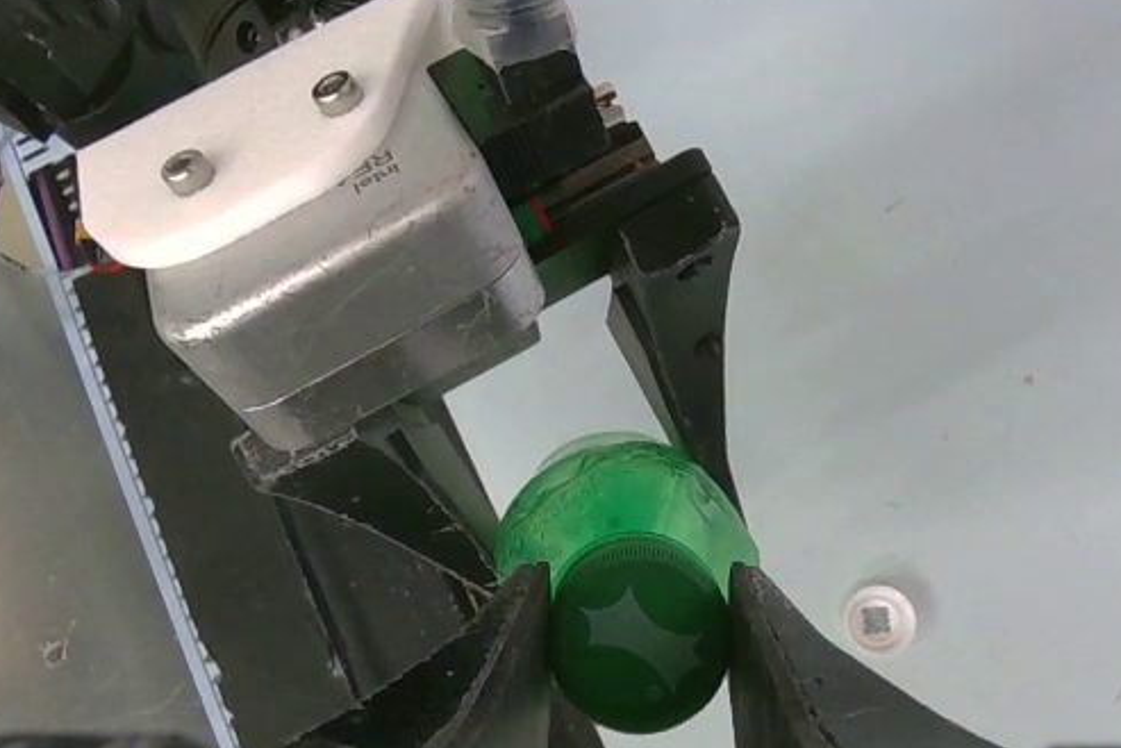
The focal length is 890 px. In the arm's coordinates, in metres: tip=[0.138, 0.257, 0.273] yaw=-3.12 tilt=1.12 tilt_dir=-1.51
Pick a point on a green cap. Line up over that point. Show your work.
Green cap: pixel (642, 612)
Going straight down, the gripper lands at: (641, 583)
Offset right in the picture ≈ 0.001 m
Offset up in the picture ≈ -0.006 m
Picture right, in the arm's axes = (cos(yaw), sin(yaw)) = (cos(-3.12), sin(-3.12)) = (-1.000, -0.022)
Picture up, in the arm's axes = (-sin(yaw), cos(yaw)) = (0.022, -1.000)
Move = offset right × picture right + offset up × picture up = 0.001 × (-1.000, -0.022) + (-0.006) × (0.022, -1.000) = (-0.001, 0.006) m
Goal = tip + move = (0.138, 0.257) + (-0.001, 0.006) = (0.137, 0.263) m
Length of the move = √((-0.001)² + 0.006²) = 0.006 m
Already lined up (within 0.02 m)? 0.006 < 0.02, so yes
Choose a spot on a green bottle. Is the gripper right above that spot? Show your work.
Green bottle: pixel (642, 539)
Going straight down, the gripper lands at: (641, 583)
Offset right in the picture ≈ 0.001 m
Offset up in the picture ≈ 0.006 m
Picture right, in the arm's axes = (cos(yaw), sin(yaw)) = (cos(-3.12), sin(-3.12)) = (-1.000, -0.022)
Picture up, in the arm's axes = (-sin(yaw), cos(yaw)) = (0.022, -1.000)
Move = offset right × picture right + offset up × picture up = 0.001 × (-1.000, -0.022) + 0.006 × (0.022, -1.000) = (-0.001, -0.006) m
Goal = tip + move = (0.138, 0.257) + (-0.001, -0.006) = (0.137, 0.251) m
Length of the move = √((-0.001)² + (-0.006)²) = 0.006 m
Lined up (within 0.02 m)? 0.006 < 0.02, so yes
